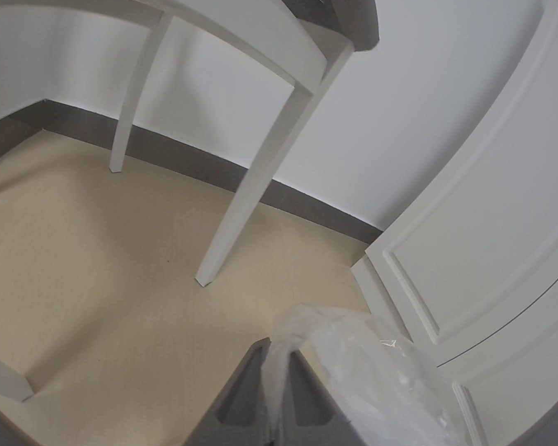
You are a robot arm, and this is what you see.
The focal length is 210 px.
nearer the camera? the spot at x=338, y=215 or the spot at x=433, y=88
the spot at x=433, y=88

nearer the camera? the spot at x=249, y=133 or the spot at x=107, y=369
the spot at x=107, y=369

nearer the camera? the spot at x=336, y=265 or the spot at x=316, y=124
the spot at x=316, y=124

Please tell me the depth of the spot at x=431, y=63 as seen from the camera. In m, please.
Estimated at 0.492 m.

